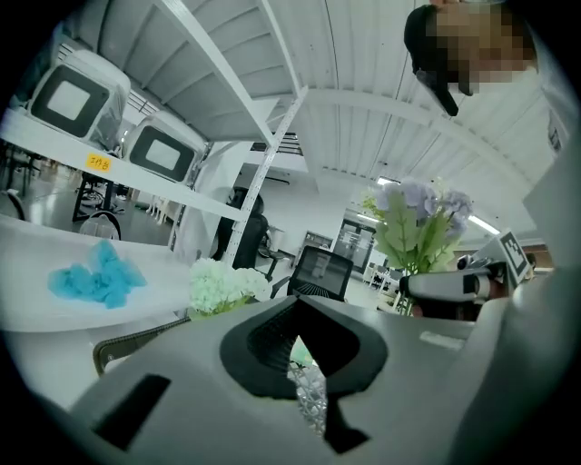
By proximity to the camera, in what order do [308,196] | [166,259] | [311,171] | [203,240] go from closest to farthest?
[166,259] < [203,240] < [311,171] < [308,196]

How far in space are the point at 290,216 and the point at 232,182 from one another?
115.31 inches

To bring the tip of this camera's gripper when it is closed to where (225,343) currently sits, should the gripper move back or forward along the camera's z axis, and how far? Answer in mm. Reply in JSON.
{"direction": "back", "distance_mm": 63}

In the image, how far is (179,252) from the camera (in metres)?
0.749

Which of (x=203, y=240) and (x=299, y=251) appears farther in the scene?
(x=299, y=251)

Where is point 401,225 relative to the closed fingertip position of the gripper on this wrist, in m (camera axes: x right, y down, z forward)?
(0.111, -0.060, 0.015)

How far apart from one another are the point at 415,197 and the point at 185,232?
105.2 centimetres

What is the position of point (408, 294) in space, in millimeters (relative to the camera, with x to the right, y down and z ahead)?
(119, 64, 108)

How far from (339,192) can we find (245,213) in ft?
11.777

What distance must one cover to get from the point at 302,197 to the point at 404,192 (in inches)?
149.82

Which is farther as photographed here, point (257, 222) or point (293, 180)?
point (293, 180)

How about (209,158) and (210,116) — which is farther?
(209,158)

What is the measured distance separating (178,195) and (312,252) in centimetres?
109.3

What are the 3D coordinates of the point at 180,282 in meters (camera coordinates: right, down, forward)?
(-0.493, 0.225, 0.485)

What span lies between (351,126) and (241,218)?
6.973 feet

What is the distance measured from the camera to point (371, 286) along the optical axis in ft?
13.913

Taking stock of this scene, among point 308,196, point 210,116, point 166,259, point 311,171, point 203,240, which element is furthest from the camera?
point 308,196

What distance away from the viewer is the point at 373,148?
1.890 meters

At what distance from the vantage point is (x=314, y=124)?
1783mm

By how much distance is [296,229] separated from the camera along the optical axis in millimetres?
3768

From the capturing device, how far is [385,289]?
12.181 ft

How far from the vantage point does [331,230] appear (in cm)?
366.8

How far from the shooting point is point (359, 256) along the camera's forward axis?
15.356 ft

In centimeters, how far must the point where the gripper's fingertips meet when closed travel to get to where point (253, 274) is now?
12.1

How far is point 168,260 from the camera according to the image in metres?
0.590

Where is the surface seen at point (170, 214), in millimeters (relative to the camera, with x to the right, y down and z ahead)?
(-2545, -363, 2292)

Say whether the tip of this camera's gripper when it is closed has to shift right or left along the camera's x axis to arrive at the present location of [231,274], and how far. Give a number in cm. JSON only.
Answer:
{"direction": "left", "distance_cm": 9.0}
